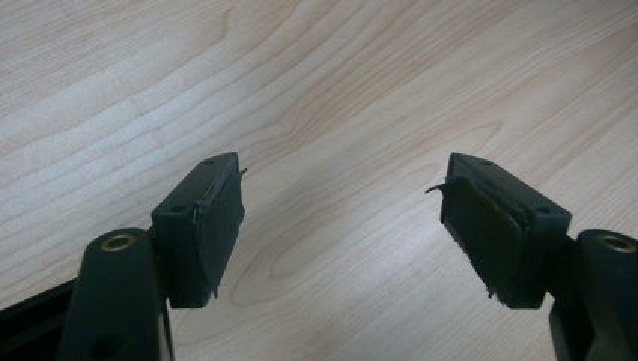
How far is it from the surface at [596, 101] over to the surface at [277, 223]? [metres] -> 0.208 metres
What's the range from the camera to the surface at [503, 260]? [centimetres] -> 7.9 centimetres
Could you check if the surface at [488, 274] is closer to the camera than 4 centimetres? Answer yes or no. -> no
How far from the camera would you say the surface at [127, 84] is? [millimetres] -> 160 millimetres
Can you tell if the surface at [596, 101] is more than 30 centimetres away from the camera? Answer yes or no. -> no
